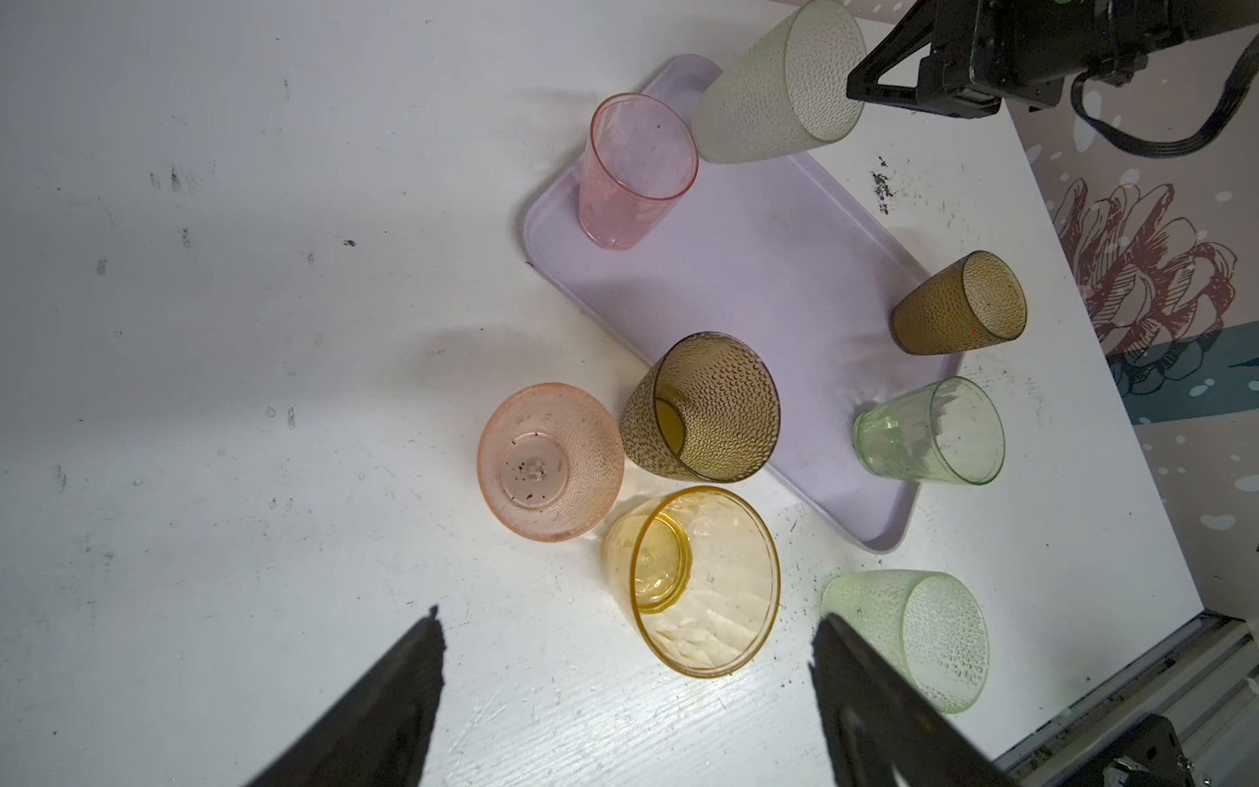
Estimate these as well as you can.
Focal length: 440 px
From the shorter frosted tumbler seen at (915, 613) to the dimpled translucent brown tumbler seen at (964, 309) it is 220 mm.
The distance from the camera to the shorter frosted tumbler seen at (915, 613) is 271 mm.
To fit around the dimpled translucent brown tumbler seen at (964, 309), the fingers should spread 65 mm.
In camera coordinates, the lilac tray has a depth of 396 mm.
